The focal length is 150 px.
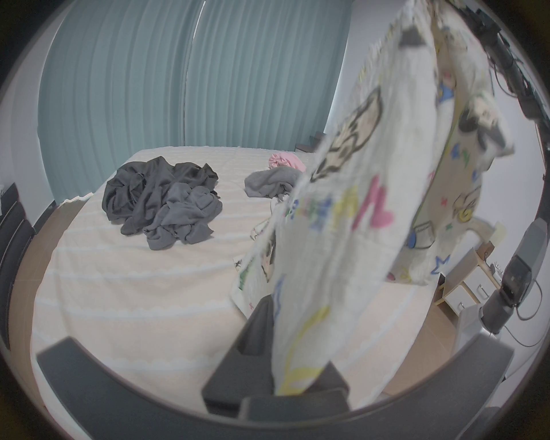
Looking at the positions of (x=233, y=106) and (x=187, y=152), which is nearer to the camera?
(x=187, y=152)

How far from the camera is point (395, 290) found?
0.27m

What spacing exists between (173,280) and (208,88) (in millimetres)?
1519

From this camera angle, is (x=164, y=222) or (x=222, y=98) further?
(x=222, y=98)

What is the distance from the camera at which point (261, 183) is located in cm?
48.0

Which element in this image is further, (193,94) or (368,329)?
(193,94)

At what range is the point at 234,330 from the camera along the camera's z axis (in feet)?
0.58

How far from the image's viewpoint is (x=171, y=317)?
166 millimetres

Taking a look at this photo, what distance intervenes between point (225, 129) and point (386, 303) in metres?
1.64

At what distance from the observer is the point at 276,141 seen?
160.7cm

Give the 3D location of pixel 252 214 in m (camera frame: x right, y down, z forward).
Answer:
(-0.062, -0.015, 0.417)

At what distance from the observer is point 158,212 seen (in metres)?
0.26

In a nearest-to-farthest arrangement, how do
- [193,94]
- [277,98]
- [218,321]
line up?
1. [218,321]
2. [193,94]
3. [277,98]

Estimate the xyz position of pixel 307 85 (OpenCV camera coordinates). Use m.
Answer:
(0.380, -1.539, 1.316)

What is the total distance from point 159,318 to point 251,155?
1.01m

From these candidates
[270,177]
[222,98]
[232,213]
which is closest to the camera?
[232,213]

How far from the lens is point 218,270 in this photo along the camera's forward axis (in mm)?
254

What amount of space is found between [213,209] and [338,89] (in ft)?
6.94

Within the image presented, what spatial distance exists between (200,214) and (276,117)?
5.169 ft

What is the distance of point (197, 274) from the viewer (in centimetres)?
23.6

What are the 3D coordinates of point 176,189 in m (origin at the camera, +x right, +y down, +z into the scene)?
(-0.214, -0.067, 0.287)

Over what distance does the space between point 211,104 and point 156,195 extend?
50.98 inches

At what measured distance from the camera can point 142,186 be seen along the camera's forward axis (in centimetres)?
32.5
